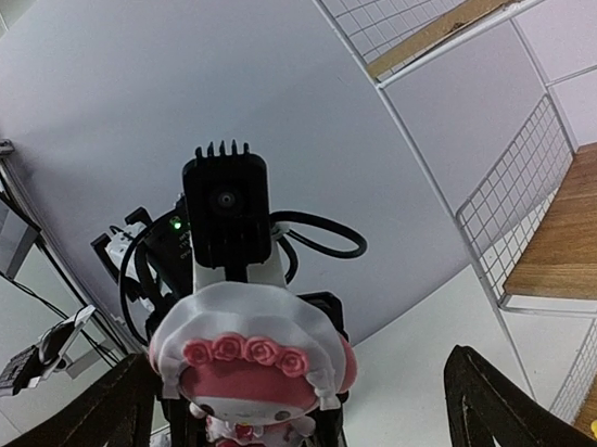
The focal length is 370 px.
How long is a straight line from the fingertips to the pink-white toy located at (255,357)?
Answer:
The gap from the gripper tips to the pink-white toy located at (255,357) is around 21 mm.
